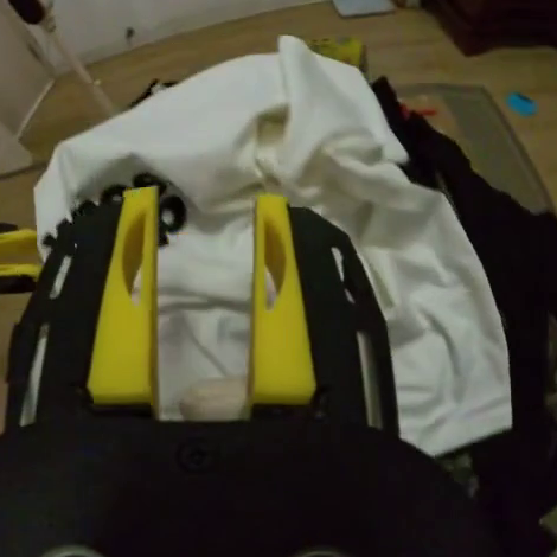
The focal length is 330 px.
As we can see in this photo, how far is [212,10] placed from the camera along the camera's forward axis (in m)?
1.677

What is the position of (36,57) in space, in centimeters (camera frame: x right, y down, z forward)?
(-179.2, -160.8, 164.2)

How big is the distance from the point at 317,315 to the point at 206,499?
0.049 m

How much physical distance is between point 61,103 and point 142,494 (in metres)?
2.492

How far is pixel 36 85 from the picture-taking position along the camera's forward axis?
1.734 meters

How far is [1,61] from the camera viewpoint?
1.348m

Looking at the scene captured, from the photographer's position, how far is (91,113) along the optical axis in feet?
5.243

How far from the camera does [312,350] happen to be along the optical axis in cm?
7.6

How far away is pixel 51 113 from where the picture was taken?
1.666 m

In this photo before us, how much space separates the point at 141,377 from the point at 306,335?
3.7cm

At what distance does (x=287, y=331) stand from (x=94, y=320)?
0.045m

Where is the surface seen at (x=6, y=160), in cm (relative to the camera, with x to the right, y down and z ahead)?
(-140.8, -56.0, 125.4)

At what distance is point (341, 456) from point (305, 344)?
28 mm

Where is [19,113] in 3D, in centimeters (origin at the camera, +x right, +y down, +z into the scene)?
(-182.0, -111.0, 164.9)

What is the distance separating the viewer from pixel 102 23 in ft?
5.277

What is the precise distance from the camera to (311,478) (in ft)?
0.169

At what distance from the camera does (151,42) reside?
6.062 feet

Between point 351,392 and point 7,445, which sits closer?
point 7,445

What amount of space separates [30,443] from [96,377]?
0.066ft
